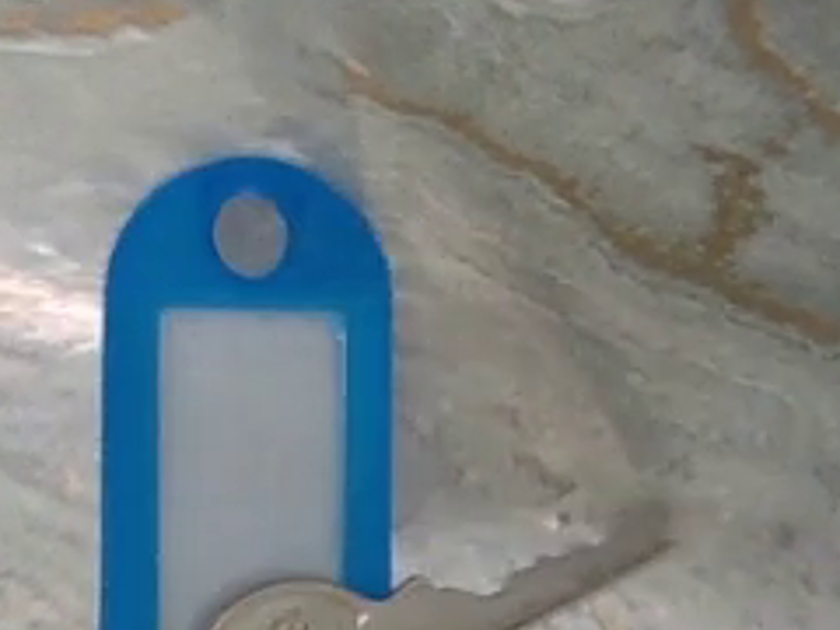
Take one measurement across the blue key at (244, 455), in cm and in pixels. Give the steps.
Physical size: about 2.4 cm
Opposite edges: (99, 455), (390, 455)
Size in the image = 390 - 99 = 291 px
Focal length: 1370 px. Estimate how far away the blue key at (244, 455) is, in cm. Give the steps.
Distance from the camera = focal length * physical size / size in the image = 1370 * 2.4 / 291 = 11.3 cm
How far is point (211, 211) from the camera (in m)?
0.106
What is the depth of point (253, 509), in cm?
11.2
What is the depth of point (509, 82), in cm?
9.9
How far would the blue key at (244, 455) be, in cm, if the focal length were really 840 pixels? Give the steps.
Distance from the camera = focal length * physical size / size in the image = 840 * 2.4 / 291 = 6.9 cm
